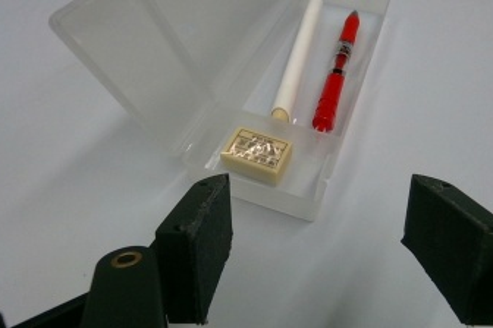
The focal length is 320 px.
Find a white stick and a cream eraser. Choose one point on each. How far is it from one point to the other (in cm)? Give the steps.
White stick: at (288, 88), depth ≈ 20.0 cm
Cream eraser: at (256, 154), depth ≈ 16.7 cm
Difference across the image ≈ 4.7 cm
Depth difference = 20.0 − 16.7 = 3.3 cm
Total distance = √(difference across the image² + depth difference²) = √(4.7² + 3.3²) = 5.7 cm
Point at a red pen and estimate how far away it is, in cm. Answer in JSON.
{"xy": [323, 122], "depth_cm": 18.1}
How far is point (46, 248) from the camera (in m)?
0.15
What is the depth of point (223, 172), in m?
0.17
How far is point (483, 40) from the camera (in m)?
0.26
